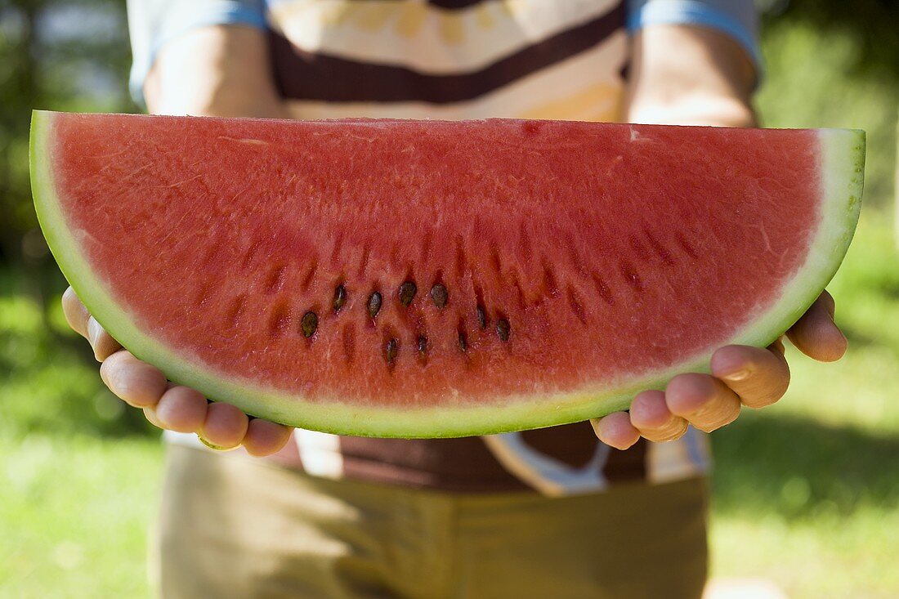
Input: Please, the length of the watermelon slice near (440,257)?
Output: 40.3 centimeters
